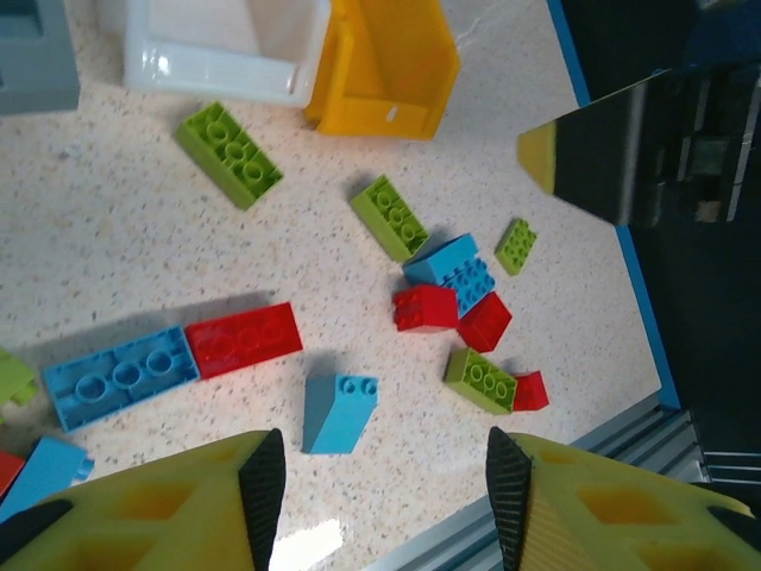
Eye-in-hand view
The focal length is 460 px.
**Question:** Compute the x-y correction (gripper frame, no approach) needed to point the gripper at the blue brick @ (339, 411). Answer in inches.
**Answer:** 1.1 inches to the left, then 4.9 inches down.

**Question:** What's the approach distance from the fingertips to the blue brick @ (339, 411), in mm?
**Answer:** 148 millimeters.

